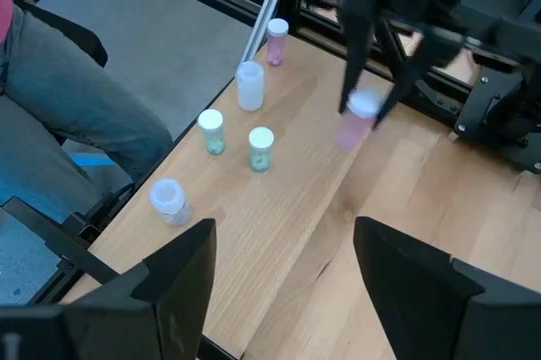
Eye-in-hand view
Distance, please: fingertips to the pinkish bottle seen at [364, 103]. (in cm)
I'd put it at 18 centimetres.
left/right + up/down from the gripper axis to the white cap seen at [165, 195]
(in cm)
In the tool frame, pointing the fingers straight at the white cap seen at [165, 195] calls for a shift of 10 centimetres to the left and 7 centimetres down.
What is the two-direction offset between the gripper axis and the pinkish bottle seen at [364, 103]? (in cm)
The gripper should go 7 centimetres to the right and 2 centimetres up.
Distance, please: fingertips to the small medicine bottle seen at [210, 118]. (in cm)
I'd put it at 26 centimetres.
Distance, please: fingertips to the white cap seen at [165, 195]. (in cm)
I'd put it at 23 centimetres.
